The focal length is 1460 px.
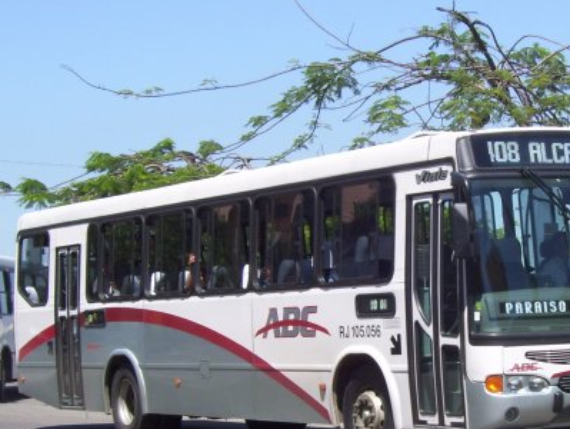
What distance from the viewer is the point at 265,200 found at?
51.0 feet

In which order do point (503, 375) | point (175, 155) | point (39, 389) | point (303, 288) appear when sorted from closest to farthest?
point (503, 375)
point (303, 288)
point (39, 389)
point (175, 155)

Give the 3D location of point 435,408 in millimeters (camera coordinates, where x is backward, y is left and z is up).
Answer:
(-12827, -1317, -1699)

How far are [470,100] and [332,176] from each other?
9018 mm

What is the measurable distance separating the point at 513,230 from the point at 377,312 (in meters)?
1.72

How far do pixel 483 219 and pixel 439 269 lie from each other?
64cm

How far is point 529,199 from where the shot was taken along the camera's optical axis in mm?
12684

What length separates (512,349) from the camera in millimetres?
12190

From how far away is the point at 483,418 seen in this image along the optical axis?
12.2 m

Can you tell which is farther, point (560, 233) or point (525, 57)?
point (525, 57)

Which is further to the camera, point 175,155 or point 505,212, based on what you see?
point 175,155

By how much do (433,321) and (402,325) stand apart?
1.57 ft

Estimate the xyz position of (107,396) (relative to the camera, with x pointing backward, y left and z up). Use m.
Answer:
(-18.66, 2.25, -2.31)

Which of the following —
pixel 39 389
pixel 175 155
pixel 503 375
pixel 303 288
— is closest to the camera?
pixel 503 375

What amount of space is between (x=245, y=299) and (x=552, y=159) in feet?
14.0

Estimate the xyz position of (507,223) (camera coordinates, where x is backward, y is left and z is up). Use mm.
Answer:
(-12543, -1918, -80)

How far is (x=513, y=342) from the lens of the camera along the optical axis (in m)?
12.2

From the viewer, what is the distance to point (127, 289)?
59.5 ft

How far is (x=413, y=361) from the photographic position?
13044 mm

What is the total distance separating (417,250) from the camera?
13.1 meters

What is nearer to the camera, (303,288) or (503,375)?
(503,375)

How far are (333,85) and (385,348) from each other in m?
10.9

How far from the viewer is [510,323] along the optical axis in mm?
12249
